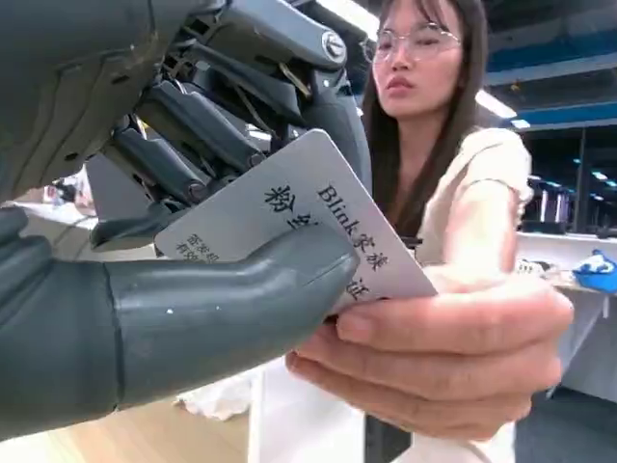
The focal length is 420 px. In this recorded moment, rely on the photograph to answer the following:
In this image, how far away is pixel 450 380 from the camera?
13.4 centimetres

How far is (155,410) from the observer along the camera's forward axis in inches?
21.72

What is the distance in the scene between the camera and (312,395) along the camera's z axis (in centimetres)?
38.3

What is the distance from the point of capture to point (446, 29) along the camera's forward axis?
1.935 feet

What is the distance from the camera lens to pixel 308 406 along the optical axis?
0.379 metres

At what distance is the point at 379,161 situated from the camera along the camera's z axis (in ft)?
2.226

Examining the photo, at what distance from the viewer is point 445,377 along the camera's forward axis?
0.439 ft

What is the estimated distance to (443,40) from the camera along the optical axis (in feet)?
1.935
